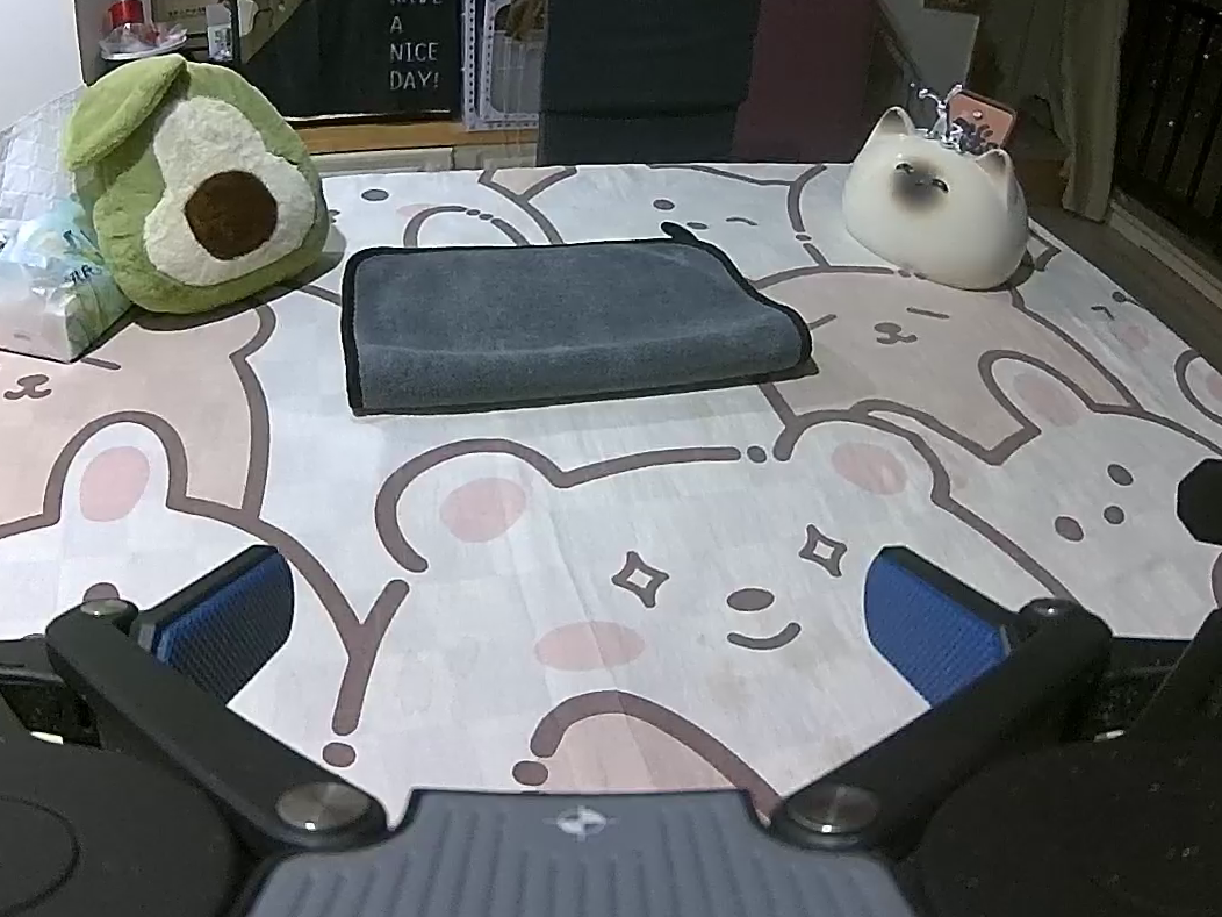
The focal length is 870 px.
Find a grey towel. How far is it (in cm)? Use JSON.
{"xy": [570, 330], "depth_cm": 56.8}
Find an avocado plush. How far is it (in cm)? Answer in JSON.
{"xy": [193, 202], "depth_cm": 54.4}
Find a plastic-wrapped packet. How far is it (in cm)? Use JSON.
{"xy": [42, 284], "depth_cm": 49.4}
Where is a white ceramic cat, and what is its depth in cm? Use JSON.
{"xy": [934, 208], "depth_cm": 67.0}
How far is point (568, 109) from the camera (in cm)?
141.3
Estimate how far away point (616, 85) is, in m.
1.41
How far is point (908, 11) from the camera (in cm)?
231.6
